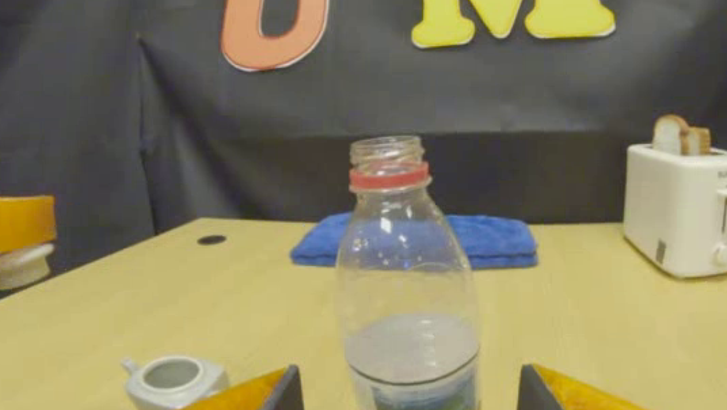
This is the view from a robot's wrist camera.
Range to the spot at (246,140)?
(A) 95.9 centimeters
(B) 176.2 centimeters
A
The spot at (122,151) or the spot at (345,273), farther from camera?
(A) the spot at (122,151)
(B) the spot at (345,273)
A
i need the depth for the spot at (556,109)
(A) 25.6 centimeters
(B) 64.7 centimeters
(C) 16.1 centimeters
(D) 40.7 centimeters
B
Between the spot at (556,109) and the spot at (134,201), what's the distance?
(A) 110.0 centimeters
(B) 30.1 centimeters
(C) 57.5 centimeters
A
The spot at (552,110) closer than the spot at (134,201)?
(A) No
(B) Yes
B
